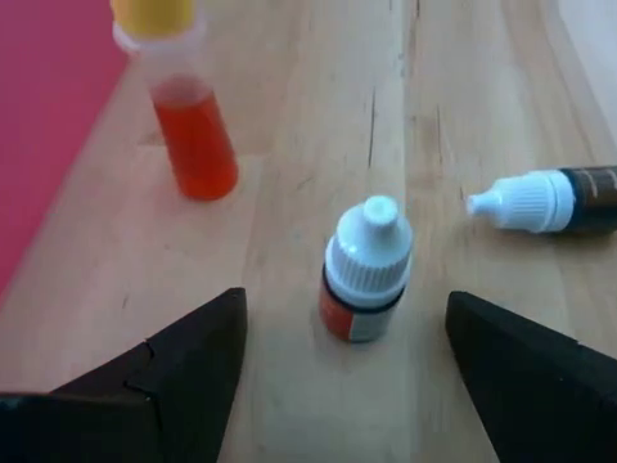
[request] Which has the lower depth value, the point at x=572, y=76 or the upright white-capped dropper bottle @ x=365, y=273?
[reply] the upright white-capped dropper bottle @ x=365, y=273
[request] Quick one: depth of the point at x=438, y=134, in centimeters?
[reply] 14.0 cm
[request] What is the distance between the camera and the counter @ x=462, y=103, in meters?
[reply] 0.148 m
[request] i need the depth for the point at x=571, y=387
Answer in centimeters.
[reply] 6.3 cm
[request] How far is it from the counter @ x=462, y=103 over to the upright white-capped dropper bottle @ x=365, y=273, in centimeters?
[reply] 9.9 cm
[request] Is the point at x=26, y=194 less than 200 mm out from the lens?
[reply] yes
